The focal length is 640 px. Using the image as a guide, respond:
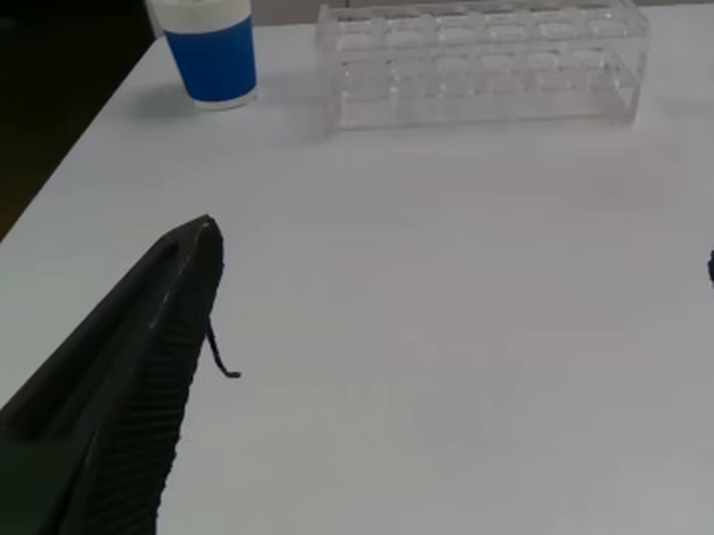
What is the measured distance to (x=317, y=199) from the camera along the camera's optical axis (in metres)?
0.433

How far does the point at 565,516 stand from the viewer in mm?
252

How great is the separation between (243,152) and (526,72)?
0.717 feet

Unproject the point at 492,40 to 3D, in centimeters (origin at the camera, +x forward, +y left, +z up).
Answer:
(45.9, -9.9, 16.5)

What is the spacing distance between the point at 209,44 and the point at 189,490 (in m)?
0.352

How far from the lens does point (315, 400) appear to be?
1.011 ft

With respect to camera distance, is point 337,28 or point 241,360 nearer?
point 241,360

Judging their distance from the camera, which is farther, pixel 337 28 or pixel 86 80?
pixel 86 80

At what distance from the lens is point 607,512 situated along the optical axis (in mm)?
251

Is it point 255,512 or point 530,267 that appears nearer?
point 255,512

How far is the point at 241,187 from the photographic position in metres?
0.453

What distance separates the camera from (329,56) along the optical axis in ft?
1.538

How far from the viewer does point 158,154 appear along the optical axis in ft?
1.645

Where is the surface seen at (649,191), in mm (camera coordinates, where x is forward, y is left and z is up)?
(407, -192, 50)

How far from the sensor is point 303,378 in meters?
0.320

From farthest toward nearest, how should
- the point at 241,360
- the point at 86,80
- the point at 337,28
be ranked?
the point at 86,80 > the point at 337,28 > the point at 241,360

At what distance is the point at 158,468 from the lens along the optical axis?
0.086 m

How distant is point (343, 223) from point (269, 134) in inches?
5.39

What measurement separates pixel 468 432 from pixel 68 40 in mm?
2987

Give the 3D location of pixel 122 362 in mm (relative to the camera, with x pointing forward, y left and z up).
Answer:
(82, 29, -12)

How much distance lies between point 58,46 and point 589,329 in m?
2.926

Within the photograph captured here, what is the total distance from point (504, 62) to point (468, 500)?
32.2 cm

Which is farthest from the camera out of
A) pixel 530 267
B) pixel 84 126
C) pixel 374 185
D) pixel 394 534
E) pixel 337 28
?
pixel 84 126
